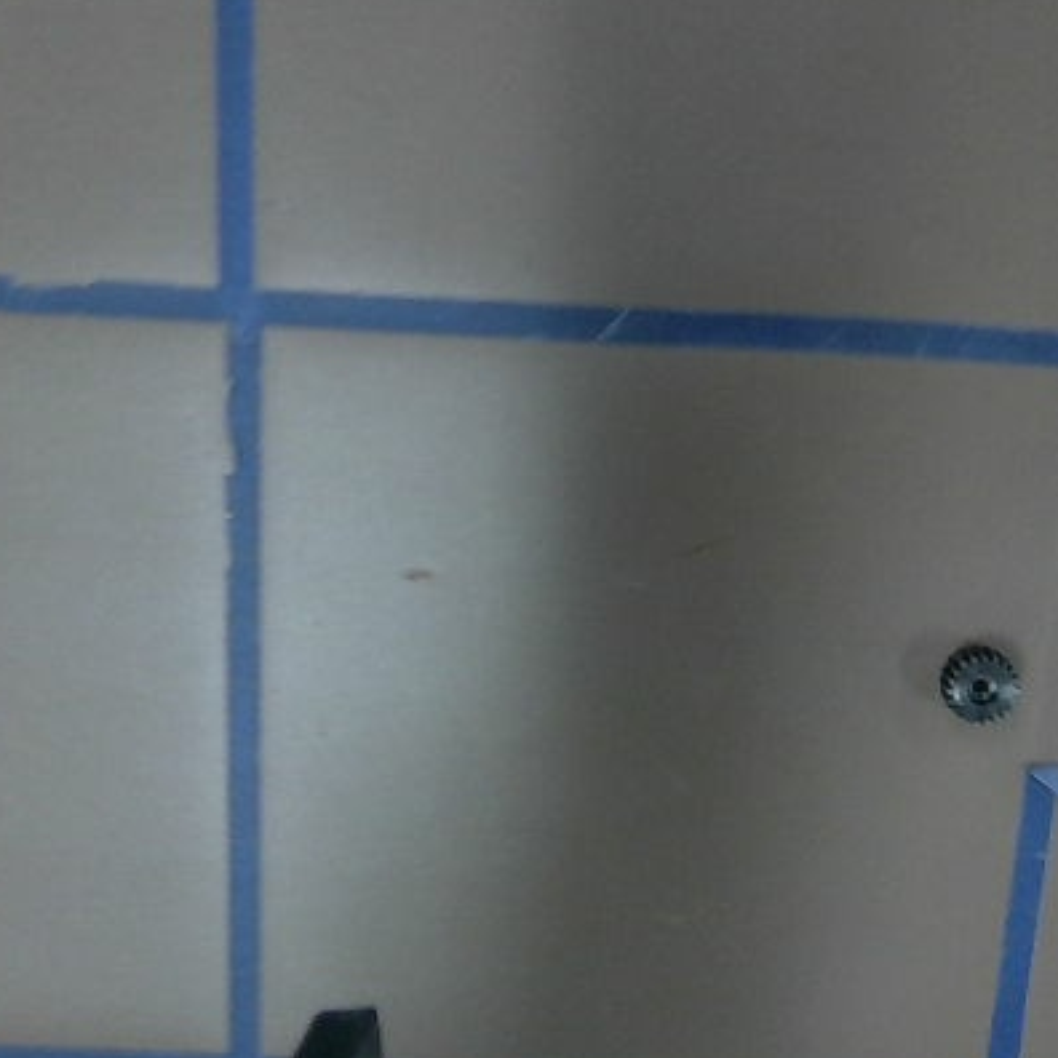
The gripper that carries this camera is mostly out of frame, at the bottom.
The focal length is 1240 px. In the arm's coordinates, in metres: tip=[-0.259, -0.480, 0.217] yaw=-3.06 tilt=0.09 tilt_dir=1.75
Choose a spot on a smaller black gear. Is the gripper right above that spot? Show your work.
Smaller black gear: at (979, 677)
Spot straight below the gripper: (696, 638)
Gap right in the image ≈ 0.082 m
Gap up in the image ≈ -0.012 m
Image right, in the arm's axes = (cos(yaw), sin(yaw)) = (cos(-3.06), sin(-3.06)) = (-0.997, -0.082)
Image up, in the arm's axes = (-sin(yaw), cos(yaw)) = (0.082, -0.997)
Move = gap right · image right + gap up · image up = 0.082 · (-0.997, -0.082) + (-0.012) · (0.082, -0.997) = (-0.083, 0.005) m
Goal = tip + move = (-0.259, -0.480) + (-0.083, 0.005) = (-0.342, -0.475) m
Length of the move = √((-0.083)² + 0.005²) = 0.083 m
Lined up (within 0.02 m)? 0.083 ≥ 0.02, so no
